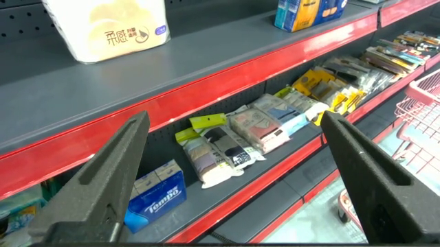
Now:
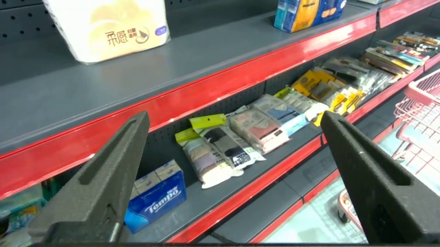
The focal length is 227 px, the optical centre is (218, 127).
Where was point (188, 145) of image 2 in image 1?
[188, 145]
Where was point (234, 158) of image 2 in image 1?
[234, 158]
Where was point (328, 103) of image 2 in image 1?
[328, 103]
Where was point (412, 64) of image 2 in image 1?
[412, 64]
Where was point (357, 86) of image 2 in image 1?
[357, 86]
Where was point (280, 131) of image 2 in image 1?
[281, 131]
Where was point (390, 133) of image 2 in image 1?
[390, 133]
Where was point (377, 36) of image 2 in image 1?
[377, 35]
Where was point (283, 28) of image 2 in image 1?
[284, 27]
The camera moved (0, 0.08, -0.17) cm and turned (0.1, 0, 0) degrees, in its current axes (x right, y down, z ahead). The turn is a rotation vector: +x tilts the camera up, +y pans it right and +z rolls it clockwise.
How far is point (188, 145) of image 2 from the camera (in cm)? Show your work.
In image 1: (188, 145)
Lens distortion: small
Corrected for the turn = (188, 145) rotated by (-0.1, 0, 0) degrees = (188, 145)
Disparity in x = 188 - 188 = 0 px, too small to triangulate
Depth ≈ 75.4 cm
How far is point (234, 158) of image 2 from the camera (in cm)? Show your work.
In image 1: (234, 158)
Lens distortion: small
Corrected for the turn = (234, 158) rotated by (-0.1, 0, 0) degrees = (234, 158)
Disparity in x = 234 - 234 = 0 px, too small to triangulate
Depth ≈ 66.4 cm
